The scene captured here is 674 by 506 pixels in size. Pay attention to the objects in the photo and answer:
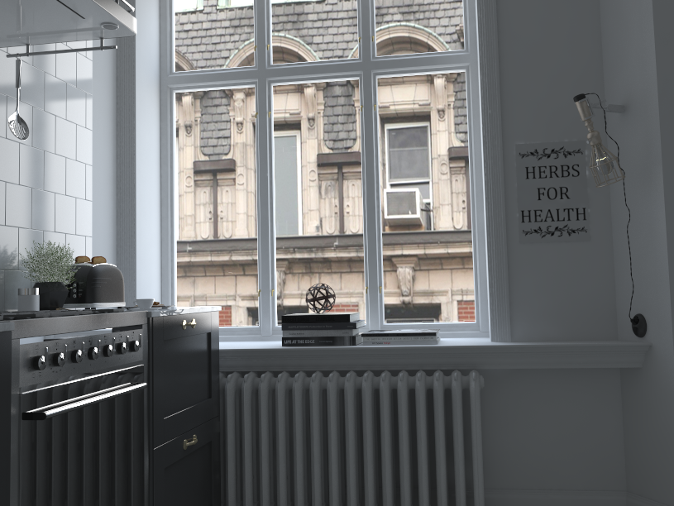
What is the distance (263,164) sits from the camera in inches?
153

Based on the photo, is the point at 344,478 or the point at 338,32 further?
the point at 338,32

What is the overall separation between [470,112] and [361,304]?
1.14 meters

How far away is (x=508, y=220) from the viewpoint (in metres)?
3.34

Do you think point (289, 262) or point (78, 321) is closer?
point (78, 321)

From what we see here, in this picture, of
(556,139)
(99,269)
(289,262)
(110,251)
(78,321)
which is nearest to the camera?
(78,321)

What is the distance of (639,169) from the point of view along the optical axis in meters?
3.09

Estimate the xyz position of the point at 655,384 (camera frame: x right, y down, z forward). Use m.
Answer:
(1.32, 0.54, 3.03)

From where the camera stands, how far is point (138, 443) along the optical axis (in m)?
2.48

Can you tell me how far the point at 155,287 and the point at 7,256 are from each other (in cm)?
114

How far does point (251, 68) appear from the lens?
395cm

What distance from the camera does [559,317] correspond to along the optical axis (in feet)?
10.8

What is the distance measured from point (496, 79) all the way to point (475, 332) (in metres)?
1.24

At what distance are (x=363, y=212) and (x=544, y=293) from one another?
1023 mm

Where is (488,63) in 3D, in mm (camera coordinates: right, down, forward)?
(707, -887, 3387)

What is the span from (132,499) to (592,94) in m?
2.53

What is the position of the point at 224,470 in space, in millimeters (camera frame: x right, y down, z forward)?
(-520, 1004, 3444)

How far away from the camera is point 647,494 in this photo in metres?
3.08

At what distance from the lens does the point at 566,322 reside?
328 centimetres

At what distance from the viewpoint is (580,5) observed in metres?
3.32

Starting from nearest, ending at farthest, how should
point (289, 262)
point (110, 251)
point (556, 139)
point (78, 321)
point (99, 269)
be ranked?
point (78, 321) → point (99, 269) → point (556, 139) → point (110, 251) → point (289, 262)

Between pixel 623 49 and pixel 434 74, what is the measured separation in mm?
971
